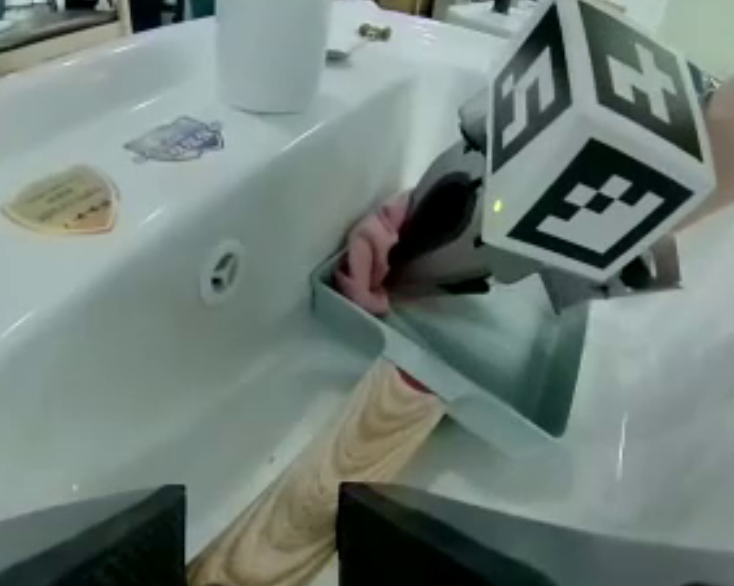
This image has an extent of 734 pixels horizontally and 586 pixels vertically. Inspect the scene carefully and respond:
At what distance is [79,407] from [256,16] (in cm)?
16.9

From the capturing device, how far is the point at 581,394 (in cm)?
26.9

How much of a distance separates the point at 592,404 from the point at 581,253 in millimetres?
158

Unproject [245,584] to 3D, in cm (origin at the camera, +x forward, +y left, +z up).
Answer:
(10.3, 3.3, -9.3)

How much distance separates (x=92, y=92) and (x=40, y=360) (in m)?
0.125

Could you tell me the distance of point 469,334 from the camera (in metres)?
0.283

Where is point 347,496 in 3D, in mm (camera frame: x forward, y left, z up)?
(96, 3, -53)

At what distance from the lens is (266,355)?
0.207 meters

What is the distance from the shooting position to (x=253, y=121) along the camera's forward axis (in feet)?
0.545

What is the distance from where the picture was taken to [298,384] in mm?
217

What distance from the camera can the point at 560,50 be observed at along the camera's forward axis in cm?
12.1

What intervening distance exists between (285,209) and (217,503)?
0.143 m

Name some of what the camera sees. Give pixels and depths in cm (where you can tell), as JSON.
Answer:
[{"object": "square grey metal pan", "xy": [519, 373], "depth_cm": 26.9}, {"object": "pink mesh scrubber", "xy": [376, 246]}]

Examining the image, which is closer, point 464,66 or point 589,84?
point 589,84

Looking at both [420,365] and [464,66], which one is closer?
[420,365]

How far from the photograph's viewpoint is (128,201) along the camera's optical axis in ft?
0.370

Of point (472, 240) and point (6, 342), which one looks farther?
point (472, 240)

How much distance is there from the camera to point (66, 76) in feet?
0.393
